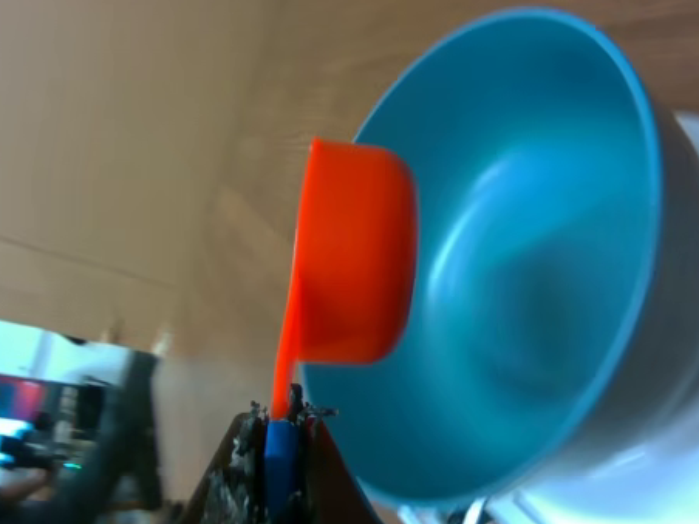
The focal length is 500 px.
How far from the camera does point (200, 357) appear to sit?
71.8 cm

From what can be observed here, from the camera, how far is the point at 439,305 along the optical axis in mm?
251

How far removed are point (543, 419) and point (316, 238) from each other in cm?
12.8

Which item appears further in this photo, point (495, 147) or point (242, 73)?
point (242, 73)

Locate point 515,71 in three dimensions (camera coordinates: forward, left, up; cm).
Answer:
(19.5, -6.2, 7.1)

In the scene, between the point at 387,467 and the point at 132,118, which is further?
the point at 132,118

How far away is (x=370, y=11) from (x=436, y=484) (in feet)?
1.590

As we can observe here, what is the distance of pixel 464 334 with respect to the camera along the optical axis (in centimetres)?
23.6

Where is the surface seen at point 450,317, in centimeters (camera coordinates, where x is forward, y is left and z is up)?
(24.4, -4.7, -2.6)

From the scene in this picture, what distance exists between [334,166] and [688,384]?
12.1 centimetres

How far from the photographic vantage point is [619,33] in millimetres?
258

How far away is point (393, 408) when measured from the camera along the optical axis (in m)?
0.224

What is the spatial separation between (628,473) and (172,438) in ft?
2.268

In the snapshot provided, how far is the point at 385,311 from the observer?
11.6 centimetres

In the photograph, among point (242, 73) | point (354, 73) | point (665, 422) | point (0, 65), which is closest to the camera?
point (665, 422)

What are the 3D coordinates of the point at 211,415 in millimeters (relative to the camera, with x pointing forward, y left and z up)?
(614, 173, -191)

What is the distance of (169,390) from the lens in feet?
2.686

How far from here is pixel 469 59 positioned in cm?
19.8

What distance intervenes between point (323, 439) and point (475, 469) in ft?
0.407

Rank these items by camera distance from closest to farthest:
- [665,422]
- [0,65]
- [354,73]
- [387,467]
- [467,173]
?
[665,422], [387,467], [467,173], [354,73], [0,65]

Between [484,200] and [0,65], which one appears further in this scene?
[0,65]

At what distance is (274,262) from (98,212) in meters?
0.439

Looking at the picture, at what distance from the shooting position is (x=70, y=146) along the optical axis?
0.759m
